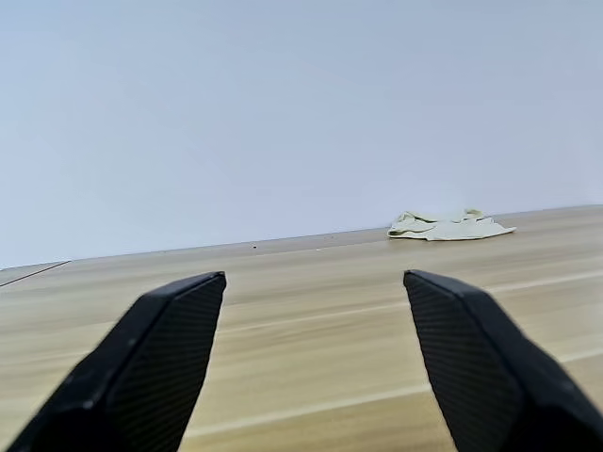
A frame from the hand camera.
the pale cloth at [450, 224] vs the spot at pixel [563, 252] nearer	spot at pixel [563, 252]
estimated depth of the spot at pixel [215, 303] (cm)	9.5
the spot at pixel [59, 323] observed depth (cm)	29.3
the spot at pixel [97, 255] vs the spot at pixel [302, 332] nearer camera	spot at pixel [302, 332]
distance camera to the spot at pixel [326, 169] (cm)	54.8
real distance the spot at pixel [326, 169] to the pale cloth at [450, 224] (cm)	26.8
